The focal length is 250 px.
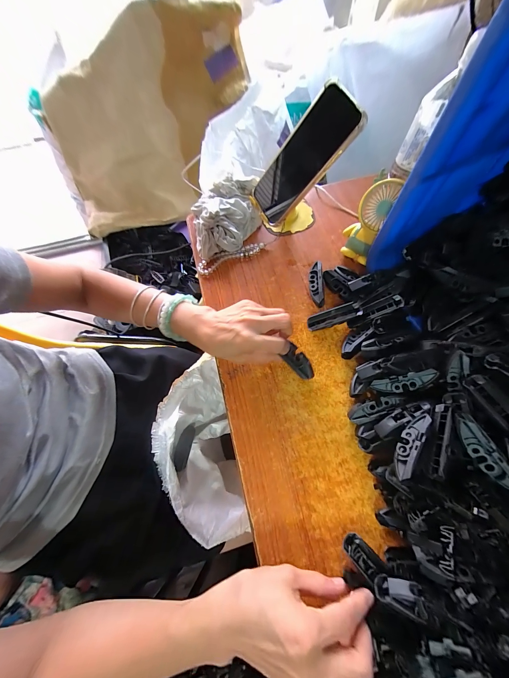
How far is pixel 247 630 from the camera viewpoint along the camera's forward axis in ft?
0.655

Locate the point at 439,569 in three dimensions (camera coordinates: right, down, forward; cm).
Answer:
(15.2, 19.1, 20.5)

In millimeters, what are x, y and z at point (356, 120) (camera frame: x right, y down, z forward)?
(123, -263, 300)

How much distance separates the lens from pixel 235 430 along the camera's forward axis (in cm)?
30.7

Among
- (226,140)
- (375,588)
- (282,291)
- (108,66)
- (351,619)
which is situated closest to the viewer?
(351,619)

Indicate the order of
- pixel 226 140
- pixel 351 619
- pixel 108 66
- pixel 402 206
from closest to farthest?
pixel 351 619 → pixel 402 206 → pixel 226 140 → pixel 108 66

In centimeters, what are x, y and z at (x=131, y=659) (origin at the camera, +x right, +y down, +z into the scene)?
(-10.8, 28.2, 21.9)

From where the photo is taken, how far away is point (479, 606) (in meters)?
0.189

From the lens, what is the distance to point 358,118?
29.7 cm

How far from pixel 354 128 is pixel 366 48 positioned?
1.878ft

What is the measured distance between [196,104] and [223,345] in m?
0.958

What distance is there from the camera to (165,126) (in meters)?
0.756

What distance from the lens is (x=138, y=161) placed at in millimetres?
786

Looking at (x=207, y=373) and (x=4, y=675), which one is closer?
(x=4, y=675)

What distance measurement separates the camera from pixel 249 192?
0.426 m

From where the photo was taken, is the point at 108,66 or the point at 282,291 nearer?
the point at 282,291

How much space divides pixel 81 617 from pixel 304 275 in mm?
478

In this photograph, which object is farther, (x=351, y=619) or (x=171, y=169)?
(x=171, y=169)

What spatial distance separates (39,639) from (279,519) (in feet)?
0.796

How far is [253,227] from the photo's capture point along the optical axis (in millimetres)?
421

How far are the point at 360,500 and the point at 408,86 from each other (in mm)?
1063

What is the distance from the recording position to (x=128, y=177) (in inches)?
31.85

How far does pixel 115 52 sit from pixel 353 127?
82.5cm
